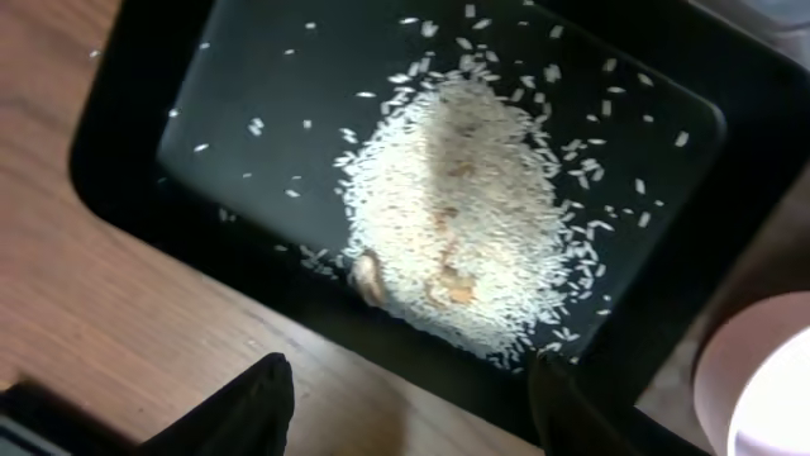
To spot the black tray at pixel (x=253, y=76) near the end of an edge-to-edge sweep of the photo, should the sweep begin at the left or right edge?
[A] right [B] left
A
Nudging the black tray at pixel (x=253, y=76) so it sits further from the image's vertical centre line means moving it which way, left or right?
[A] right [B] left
B
